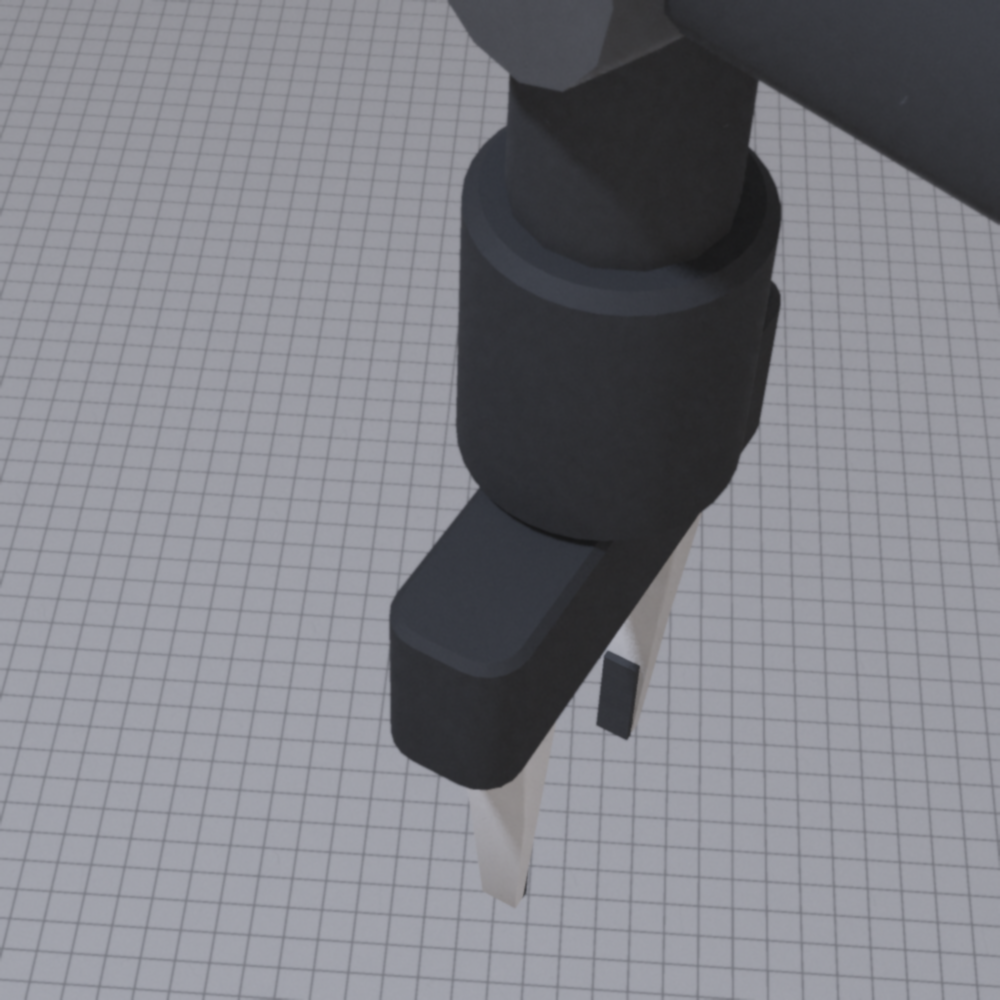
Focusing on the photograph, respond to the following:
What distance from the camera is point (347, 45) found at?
2.335m

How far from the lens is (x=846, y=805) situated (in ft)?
5.596

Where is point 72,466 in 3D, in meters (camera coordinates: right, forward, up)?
(-0.368, 1.927, 0.029)

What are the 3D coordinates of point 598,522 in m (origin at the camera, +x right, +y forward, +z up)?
(0.019, 0.431, -0.004)

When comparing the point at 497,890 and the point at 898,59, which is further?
the point at 497,890

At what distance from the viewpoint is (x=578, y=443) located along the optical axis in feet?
1.360

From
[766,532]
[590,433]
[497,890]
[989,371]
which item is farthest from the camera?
[989,371]

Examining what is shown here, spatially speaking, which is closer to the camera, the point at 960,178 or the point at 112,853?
the point at 960,178

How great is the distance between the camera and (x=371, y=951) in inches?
63.50

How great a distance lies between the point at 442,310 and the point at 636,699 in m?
1.520

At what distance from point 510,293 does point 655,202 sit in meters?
0.033

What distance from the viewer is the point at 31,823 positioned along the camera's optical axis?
5.515ft

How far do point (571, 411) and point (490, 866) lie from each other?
163 mm

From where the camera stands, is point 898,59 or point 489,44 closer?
point 898,59

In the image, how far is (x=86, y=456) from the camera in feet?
6.348

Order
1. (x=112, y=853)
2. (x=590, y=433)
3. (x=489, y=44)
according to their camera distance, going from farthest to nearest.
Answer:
(x=112, y=853) → (x=590, y=433) → (x=489, y=44)

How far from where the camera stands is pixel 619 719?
0.572m

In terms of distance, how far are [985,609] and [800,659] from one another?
0.546ft

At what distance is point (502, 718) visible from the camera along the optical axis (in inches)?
16.99

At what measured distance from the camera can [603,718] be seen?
1.890 ft

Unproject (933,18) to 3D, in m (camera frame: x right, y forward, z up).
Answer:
(0.056, 0.287, 0.062)

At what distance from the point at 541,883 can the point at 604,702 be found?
110.8 cm
